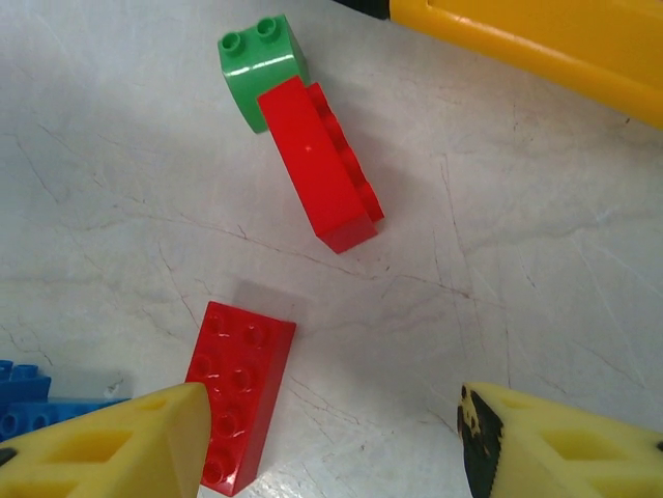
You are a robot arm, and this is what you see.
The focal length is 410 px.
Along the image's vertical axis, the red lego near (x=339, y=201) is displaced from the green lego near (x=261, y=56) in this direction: down.
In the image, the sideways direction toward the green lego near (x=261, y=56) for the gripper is left.
